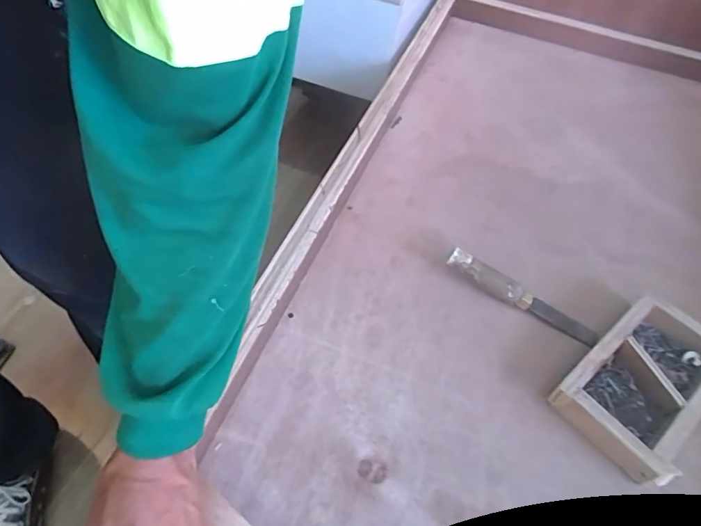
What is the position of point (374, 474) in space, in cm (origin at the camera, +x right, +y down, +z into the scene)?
(2.3, 20.8, 47.7)

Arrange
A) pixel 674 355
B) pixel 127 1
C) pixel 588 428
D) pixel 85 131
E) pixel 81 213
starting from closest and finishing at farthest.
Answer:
1. pixel 127 1
2. pixel 85 131
3. pixel 81 213
4. pixel 588 428
5. pixel 674 355

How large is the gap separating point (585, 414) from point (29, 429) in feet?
2.379

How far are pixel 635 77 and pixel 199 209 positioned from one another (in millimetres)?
1058

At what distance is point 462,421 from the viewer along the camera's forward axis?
51.6cm

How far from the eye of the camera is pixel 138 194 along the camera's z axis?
0.870ft

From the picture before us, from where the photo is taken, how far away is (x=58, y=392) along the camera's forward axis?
861 millimetres

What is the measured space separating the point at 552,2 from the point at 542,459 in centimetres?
92.3

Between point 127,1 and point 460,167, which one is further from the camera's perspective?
point 460,167

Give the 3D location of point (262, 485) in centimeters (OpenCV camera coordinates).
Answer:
(-8.5, 21.3, 46.2)

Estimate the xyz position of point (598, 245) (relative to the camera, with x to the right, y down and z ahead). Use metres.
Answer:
(0.347, -0.025, 0.685)

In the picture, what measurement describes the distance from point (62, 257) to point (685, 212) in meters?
0.834

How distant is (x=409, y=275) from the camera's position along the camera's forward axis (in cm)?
62.8

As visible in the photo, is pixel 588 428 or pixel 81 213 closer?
pixel 81 213

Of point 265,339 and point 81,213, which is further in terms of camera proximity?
point 265,339

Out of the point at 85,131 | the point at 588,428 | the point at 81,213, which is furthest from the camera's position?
the point at 588,428

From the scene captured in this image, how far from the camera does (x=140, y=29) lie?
0.690 feet

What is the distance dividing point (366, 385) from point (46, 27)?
17.11 inches

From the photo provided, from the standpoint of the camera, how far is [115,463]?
1.137 feet

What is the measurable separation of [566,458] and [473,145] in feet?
1.701

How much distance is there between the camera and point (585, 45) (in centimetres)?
107.5

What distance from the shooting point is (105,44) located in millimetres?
249

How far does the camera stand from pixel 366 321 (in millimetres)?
586
